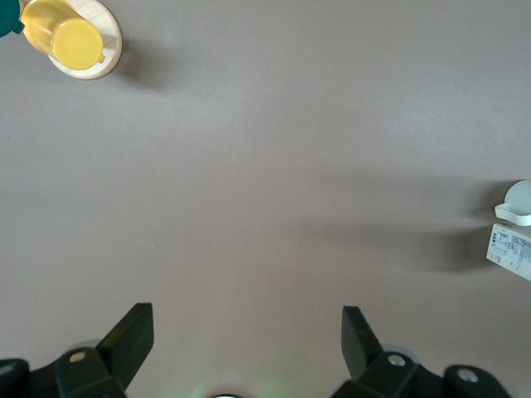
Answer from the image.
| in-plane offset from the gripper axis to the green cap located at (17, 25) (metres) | left 0.25, up 0.23 |
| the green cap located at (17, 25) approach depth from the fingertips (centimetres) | 19 |
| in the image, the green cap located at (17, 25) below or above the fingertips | above |
